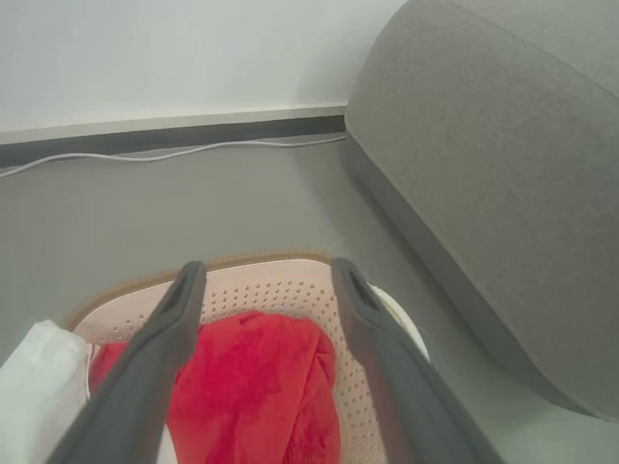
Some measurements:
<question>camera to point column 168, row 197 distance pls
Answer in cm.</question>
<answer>54.6 cm</answer>
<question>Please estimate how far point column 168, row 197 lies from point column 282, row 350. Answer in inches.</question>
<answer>13.9 in</answer>
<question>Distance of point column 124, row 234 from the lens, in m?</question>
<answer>0.478 m</answer>
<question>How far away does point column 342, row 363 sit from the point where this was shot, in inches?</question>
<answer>15.2 in</answer>
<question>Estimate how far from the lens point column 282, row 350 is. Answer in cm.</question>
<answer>35.3 cm</answer>
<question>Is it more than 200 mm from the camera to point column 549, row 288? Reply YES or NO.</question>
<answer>YES</answer>
